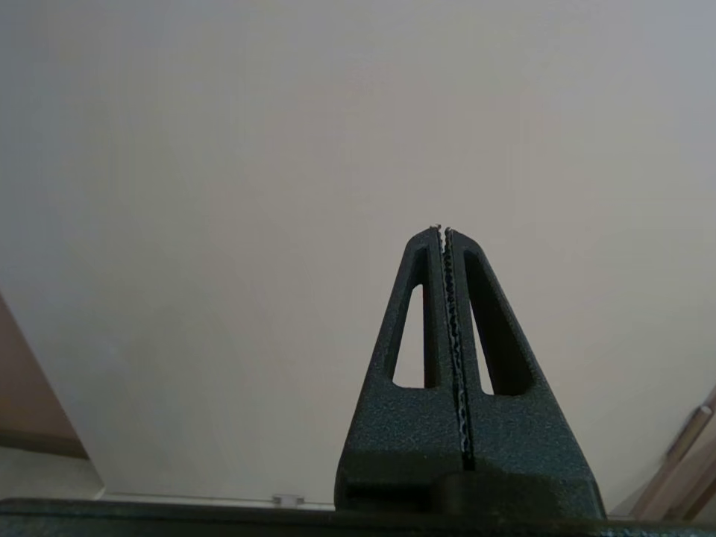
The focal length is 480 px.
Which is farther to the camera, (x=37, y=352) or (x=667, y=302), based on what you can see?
(x=37, y=352)

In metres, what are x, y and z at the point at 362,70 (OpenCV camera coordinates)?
(0.005, -0.166, 0.406)

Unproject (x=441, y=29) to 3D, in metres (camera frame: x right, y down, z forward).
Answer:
(0.067, -0.190, 0.381)

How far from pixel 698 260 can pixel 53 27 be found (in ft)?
2.07

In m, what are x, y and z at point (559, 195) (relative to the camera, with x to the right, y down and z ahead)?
(0.193, -0.070, 0.449)

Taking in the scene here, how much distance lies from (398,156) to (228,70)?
16.3cm

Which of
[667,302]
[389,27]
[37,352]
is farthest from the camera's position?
[37,352]

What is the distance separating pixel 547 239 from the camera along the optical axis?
0.48 meters

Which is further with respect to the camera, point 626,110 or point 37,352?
point 37,352

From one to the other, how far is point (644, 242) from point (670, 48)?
0.18 m

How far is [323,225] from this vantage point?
0.50 meters

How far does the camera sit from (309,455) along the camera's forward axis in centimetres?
75.7

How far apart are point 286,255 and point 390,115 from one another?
7.55 inches

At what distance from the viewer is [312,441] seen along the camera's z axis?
73.6 centimetres

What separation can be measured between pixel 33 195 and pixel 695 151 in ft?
2.13

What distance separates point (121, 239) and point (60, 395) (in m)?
0.35

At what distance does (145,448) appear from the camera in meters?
0.81

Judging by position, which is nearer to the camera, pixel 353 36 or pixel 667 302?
pixel 353 36

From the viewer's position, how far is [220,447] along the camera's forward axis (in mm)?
774

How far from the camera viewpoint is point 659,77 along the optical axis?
37.8 centimetres

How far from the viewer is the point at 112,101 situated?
17.82 inches

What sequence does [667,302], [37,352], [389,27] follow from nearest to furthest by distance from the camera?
1. [389,27]
2. [667,302]
3. [37,352]

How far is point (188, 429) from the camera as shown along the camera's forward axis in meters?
0.76
